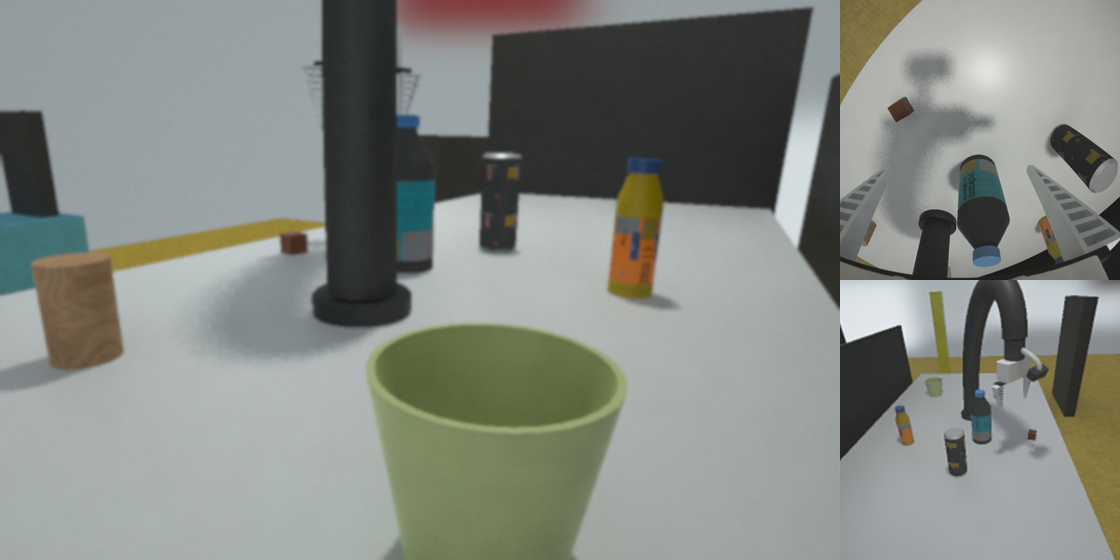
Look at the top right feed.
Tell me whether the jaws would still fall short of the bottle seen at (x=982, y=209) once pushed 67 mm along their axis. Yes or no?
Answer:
No.
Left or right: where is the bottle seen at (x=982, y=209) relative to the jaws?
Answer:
Right.
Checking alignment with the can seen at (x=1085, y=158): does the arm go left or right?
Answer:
Right.
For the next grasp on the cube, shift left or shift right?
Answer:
Left.
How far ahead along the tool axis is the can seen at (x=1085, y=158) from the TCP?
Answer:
53 mm.
